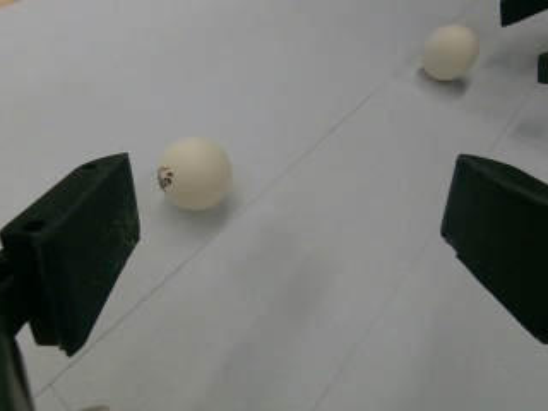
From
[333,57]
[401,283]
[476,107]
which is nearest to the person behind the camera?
[401,283]

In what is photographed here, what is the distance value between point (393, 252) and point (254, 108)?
0.137m

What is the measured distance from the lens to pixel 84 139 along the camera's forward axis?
235mm

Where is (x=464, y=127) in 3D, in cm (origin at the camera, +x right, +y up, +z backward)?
(13.9, 5.7, -27.1)

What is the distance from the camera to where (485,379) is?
6.75 inches

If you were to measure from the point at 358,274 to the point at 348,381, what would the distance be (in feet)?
0.174

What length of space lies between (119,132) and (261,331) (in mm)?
158

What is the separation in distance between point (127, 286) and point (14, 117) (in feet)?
0.510

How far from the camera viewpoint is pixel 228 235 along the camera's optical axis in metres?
0.203

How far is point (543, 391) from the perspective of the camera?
0.171 meters

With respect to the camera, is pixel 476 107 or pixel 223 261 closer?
pixel 223 261

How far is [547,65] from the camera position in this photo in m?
0.249

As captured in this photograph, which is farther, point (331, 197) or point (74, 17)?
point (74, 17)

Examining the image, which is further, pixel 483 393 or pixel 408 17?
pixel 408 17

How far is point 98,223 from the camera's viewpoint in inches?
3.12

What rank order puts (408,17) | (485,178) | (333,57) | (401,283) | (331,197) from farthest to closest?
(408,17) → (333,57) → (331,197) → (401,283) → (485,178)

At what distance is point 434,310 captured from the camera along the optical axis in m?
0.188

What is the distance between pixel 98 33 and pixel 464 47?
0.290m

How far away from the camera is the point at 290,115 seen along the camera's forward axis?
0.864ft

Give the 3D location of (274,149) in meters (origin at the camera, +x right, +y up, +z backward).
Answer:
(0.000, 0.036, -0.243)

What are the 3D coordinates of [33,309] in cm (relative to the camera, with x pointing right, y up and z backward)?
(-4.5, -1.9, -6.8)

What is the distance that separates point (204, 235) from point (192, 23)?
0.716 feet

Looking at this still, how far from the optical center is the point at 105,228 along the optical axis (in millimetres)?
82
